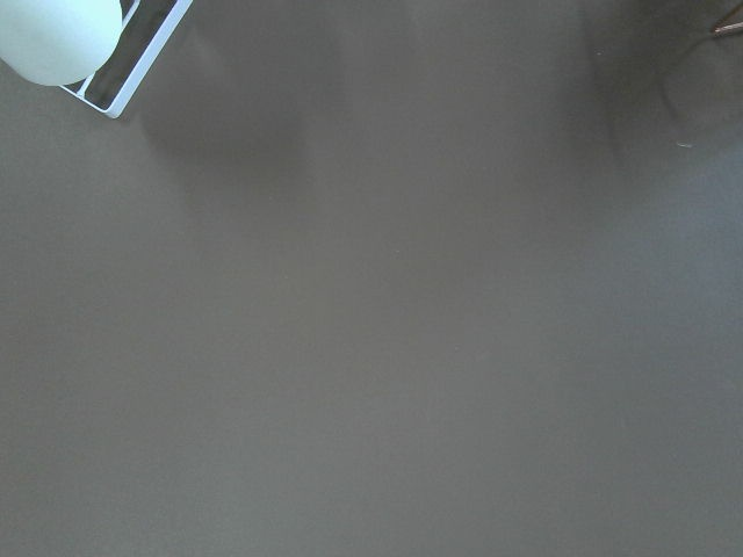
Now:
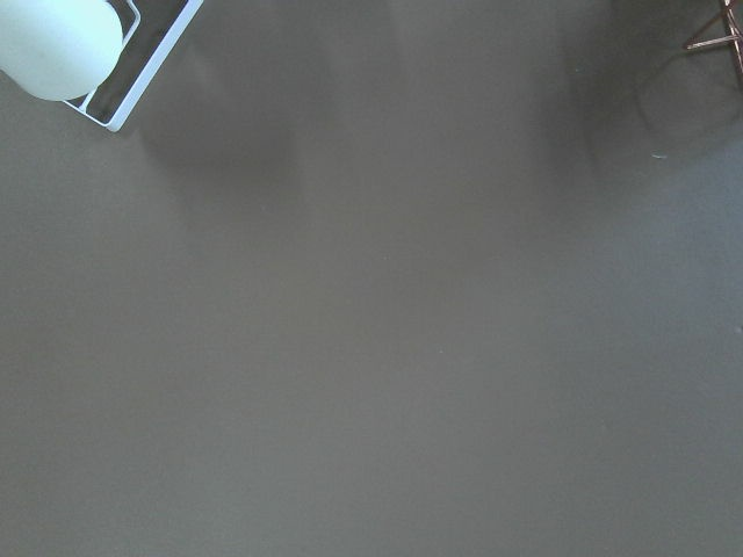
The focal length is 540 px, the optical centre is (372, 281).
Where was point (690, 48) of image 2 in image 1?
[718, 31]
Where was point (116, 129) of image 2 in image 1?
[116, 115]
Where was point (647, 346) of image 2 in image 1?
[669, 343]
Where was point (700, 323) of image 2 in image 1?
[725, 319]
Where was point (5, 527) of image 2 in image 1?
[6, 528]
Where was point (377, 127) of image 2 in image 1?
[390, 113]
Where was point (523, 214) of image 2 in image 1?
[541, 205]
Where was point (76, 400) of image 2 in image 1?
[77, 398]
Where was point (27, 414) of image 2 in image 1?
[27, 413]
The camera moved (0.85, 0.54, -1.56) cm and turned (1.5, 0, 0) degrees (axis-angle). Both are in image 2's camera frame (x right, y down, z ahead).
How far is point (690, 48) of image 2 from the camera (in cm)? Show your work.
Same point in image 1: (718, 31)
Lens distortion: small
Corrected for the turn = (718, 31) rotated by (-1.5, 0, 0) degrees = (714, 48)
Shift in x = 714 − 690 = 24 px
Pixels from centre = 714 − 372 = 342 px
Depth = (focal length × move right − pixels from centre × move ahead) / shift = (540 × 0.85 − 342 × (-1.56)) / 24 = (459 − (-533.52)) / 24 = 992.52 / 24 = 41.4 cm
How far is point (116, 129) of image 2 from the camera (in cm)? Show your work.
Same point in image 1: (116, 115)
Lens distortion: small
Corrected for the turn = (116, 115) rotated by (-1.5, 0, 0) degrees = (118, 130)
Shift in x = 118 − 116 = 2 px, too small to triangulate
Estimated depth ≈ 40.4 cm
